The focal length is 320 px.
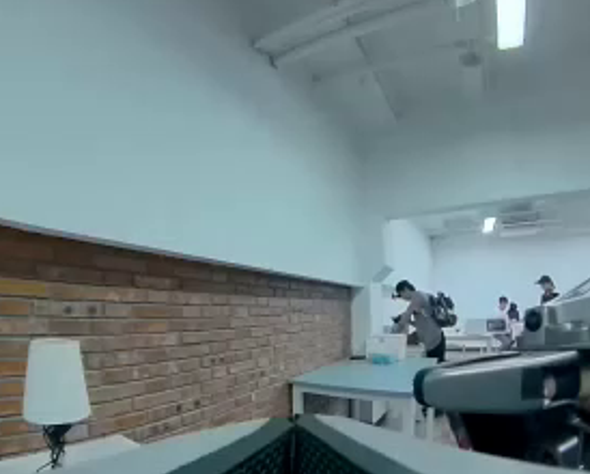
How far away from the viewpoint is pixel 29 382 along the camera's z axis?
0.57 meters

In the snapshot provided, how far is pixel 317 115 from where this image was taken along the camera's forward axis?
2.61 metres

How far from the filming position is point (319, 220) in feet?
7.78

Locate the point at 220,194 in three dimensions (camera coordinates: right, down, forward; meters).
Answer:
(-0.341, -0.195, 1.470)

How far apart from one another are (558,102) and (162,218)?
3528 millimetres

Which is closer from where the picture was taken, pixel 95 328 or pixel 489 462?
pixel 489 462

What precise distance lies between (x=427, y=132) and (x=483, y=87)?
734 mm

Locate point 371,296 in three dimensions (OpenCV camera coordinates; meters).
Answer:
(0.750, 0.579, 3.095)

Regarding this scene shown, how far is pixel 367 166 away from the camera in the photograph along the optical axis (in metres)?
3.44

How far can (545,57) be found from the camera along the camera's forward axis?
2.39m

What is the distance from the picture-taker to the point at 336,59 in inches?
97.05

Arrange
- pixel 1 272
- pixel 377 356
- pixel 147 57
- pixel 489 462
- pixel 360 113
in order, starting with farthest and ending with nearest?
pixel 360 113 > pixel 377 356 > pixel 147 57 > pixel 1 272 > pixel 489 462

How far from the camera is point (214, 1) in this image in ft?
5.17

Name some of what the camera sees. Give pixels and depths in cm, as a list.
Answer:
- lamp (57, 388): 57.5 cm

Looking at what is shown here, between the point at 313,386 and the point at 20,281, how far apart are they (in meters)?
1.68

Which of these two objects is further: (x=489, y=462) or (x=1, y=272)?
(x=1, y=272)

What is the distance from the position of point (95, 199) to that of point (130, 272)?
0.34 metres

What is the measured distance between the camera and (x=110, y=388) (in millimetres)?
995
